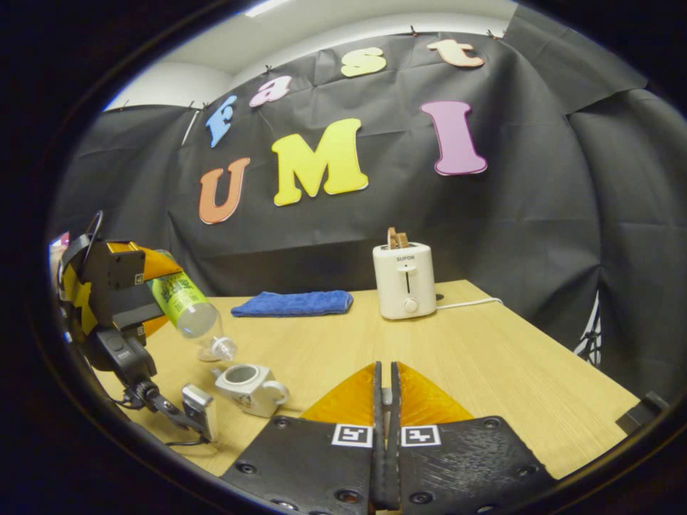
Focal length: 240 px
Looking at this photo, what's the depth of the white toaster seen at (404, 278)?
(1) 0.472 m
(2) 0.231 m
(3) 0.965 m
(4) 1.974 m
(1) 0.472 m

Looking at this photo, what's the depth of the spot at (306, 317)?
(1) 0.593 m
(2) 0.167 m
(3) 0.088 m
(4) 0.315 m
(1) 0.593 m

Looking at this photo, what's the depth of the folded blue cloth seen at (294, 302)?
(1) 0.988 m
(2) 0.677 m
(2) 0.677 m

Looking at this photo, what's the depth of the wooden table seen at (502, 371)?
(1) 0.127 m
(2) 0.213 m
(2) 0.213 m

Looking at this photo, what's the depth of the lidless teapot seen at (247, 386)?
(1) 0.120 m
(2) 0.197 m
(2) 0.197 m

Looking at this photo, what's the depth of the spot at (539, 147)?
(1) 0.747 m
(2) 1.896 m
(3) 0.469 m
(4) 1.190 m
(3) 0.469 m

